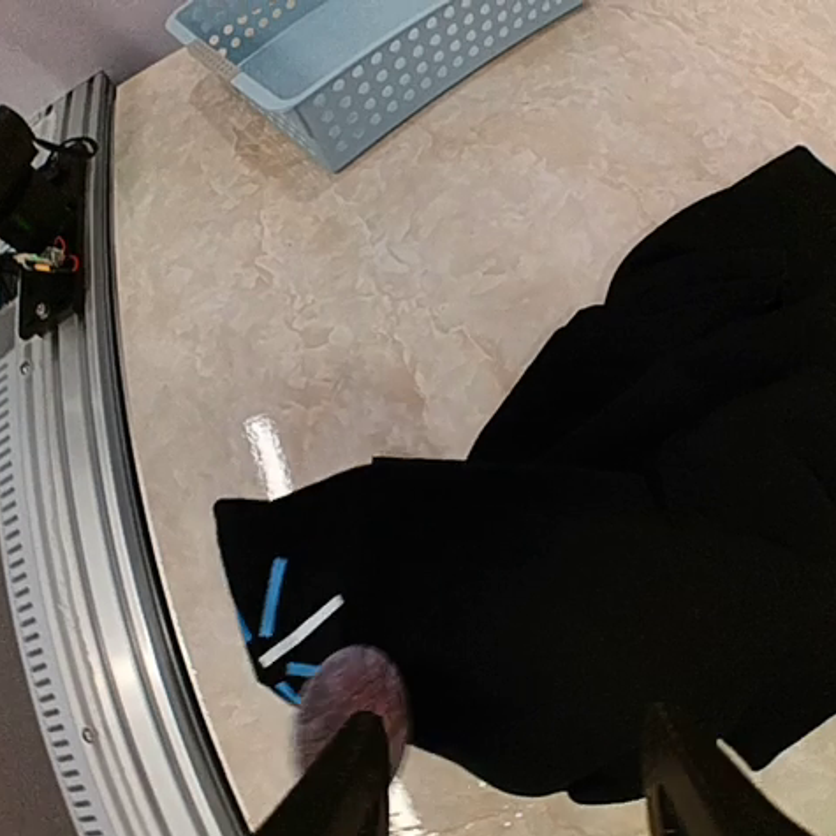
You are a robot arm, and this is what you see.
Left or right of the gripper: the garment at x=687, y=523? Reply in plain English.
Hmm, right.
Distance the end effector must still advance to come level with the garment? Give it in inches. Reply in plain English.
6.6in.
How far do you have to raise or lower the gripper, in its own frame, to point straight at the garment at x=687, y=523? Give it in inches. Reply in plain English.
Move the gripper 2.8in down.
